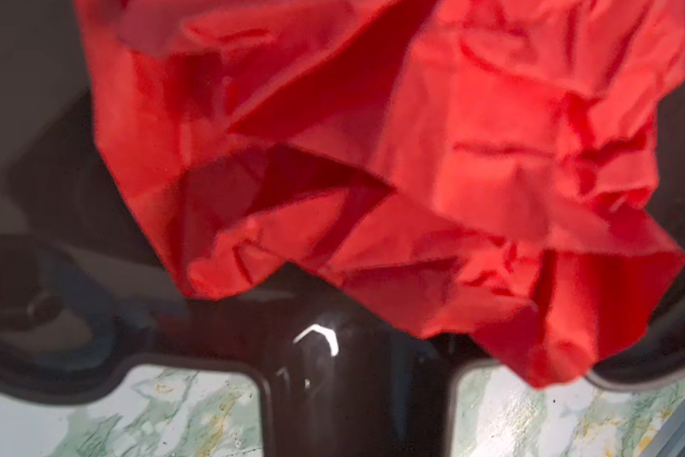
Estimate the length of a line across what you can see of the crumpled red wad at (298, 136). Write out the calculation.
Real span ≈ 7.1 cm
Edge pixels: (94, 136), (655, 136)
Span in pixels = 655 − 94 = 561 px
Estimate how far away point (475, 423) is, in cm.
42.1
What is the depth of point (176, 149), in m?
0.066
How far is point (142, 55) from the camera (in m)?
0.061
